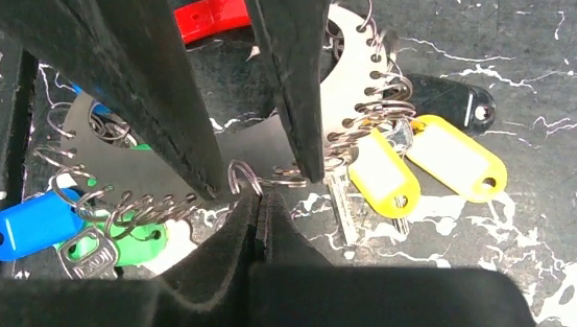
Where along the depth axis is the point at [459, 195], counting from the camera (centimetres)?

Approximately 19.7 cm.

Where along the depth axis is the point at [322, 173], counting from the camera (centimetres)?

Approximately 11.4 cm.

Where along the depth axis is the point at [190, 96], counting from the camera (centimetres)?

Approximately 11.3 cm.

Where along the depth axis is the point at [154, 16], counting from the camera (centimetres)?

Approximately 10.2 cm.

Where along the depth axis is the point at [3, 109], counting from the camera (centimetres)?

Approximately 20.2 cm.

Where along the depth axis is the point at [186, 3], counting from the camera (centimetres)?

Approximately 20.1 cm.

